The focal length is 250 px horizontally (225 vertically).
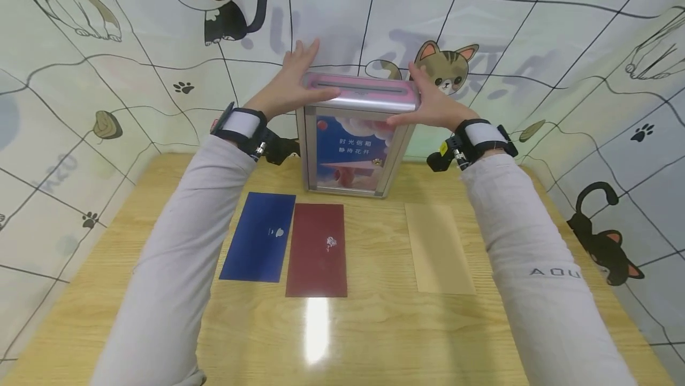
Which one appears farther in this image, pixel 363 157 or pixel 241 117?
pixel 363 157

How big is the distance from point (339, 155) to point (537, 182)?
1.806 feet

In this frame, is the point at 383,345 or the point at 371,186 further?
the point at 371,186

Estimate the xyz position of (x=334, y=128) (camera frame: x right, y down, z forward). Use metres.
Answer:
(-0.007, -0.124, 0.432)

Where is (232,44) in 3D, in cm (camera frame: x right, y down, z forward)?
(-17.2, -26.9, 41.2)

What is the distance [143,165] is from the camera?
588 mm

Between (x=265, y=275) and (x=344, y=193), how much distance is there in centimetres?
25.9

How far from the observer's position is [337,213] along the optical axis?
56.5cm

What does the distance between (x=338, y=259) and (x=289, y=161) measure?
323 mm

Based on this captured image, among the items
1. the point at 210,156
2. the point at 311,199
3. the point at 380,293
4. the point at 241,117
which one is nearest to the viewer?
the point at 210,156

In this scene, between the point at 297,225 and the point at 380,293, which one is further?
the point at 297,225

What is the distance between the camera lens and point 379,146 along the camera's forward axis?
457mm

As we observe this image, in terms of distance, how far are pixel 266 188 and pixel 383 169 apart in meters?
0.274

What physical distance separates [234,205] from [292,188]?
30.4 cm

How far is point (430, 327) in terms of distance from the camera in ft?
1.395

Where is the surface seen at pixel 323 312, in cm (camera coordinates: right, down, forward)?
(-2.5, 22.3, 43.3)

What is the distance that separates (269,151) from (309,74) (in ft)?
0.569

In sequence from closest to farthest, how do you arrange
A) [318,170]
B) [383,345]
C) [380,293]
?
[383,345], [380,293], [318,170]

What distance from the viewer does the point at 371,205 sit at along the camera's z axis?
58.5cm

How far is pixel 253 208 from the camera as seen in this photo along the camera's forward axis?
557 mm

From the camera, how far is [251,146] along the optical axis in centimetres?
31.0

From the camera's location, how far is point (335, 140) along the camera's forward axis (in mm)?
455

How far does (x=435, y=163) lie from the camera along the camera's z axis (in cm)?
37.8
